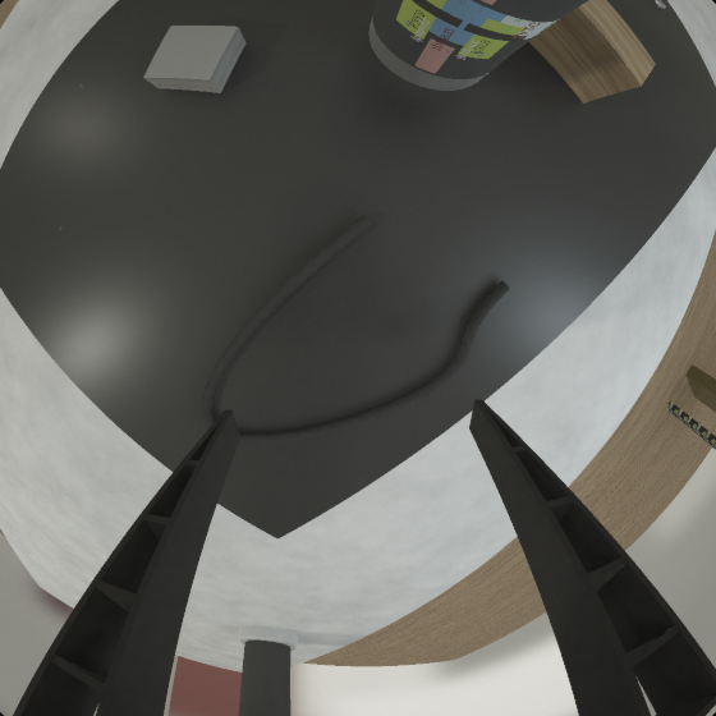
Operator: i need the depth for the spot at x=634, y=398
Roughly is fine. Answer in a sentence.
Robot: The depth of the spot at x=634, y=398 is 0.20 meters.
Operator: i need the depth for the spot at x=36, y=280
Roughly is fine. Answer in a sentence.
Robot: The depth of the spot at x=36, y=280 is 0.12 meters.
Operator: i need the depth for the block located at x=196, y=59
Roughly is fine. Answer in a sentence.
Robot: The depth of the block located at x=196, y=59 is 0.08 meters.
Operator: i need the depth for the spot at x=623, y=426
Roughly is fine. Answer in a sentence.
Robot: The depth of the spot at x=623, y=426 is 1.30 meters.
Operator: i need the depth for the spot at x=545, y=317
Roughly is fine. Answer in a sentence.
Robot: The depth of the spot at x=545, y=317 is 0.16 meters.
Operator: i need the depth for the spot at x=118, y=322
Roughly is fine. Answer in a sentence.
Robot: The depth of the spot at x=118, y=322 is 0.14 meters.
